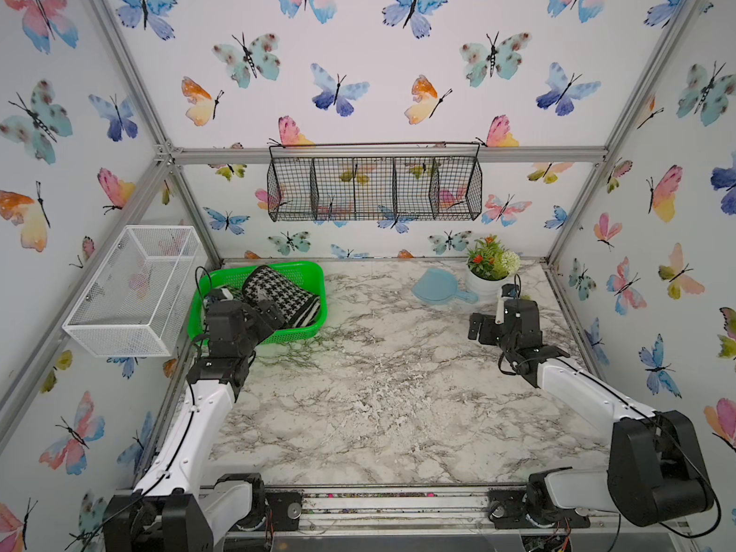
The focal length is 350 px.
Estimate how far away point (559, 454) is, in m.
0.83
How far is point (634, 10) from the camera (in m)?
0.73
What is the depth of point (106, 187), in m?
0.78
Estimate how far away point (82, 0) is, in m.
0.69
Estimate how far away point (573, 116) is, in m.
0.89
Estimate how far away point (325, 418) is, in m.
0.88
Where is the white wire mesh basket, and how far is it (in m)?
(139, 304), 0.619 m
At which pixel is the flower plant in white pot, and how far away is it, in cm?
(489, 266), 100.8 cm
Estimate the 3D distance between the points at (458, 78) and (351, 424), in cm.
87.4
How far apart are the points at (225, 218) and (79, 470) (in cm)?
74.7
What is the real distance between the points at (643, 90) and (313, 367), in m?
1.05
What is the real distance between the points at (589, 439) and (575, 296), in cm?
46.6
